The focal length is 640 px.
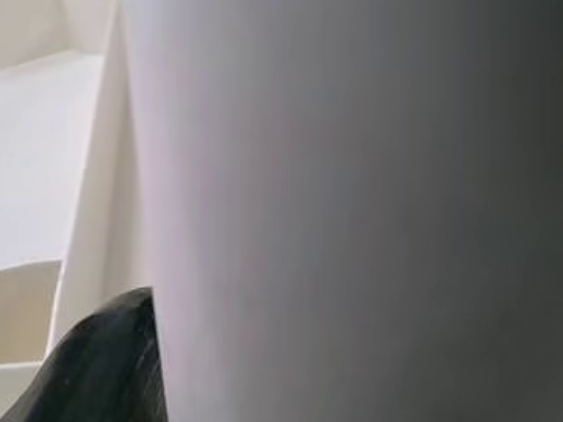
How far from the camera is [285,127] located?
0.142ft

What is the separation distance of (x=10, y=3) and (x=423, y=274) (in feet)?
0.971

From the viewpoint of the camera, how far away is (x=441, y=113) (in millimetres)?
40

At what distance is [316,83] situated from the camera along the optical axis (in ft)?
0.136

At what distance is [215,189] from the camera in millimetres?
48

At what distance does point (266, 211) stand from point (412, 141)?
0.012 meters

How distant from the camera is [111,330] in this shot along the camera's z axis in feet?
0.220

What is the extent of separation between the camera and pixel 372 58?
40 millimetres

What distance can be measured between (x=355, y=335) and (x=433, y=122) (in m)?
0.018

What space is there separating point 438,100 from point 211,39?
1.6 cm

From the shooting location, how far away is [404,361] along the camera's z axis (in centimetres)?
4.9

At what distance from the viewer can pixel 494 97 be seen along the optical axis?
4.0 cm

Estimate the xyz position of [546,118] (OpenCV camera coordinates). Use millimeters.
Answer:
(17, -6, 40)

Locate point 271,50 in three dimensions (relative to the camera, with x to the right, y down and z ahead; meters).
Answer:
(-0.001, -0.010, 0.042)

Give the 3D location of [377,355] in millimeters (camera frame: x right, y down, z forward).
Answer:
(8, 11, 49)

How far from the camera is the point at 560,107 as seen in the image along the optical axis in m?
0.040

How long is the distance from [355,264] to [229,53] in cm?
1.7
